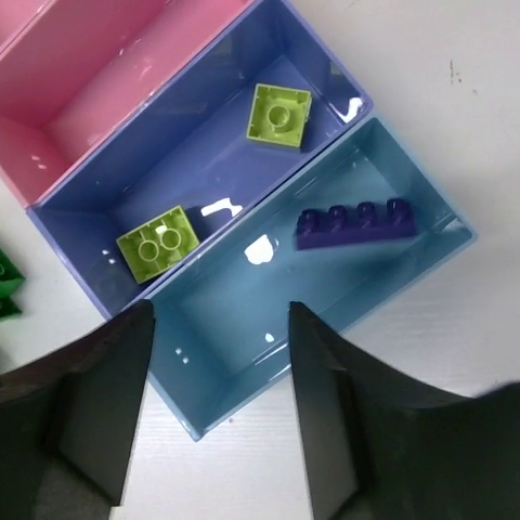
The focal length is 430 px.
If only the left half of the picture were blacked out, would the pink box seen at (42, 78) be mostly blacked out too?
Answer:
Yes.
If I poke the pink box seen at (42, 78) on its right side, will it slide toward the centre of the photo?
Answer:
No.
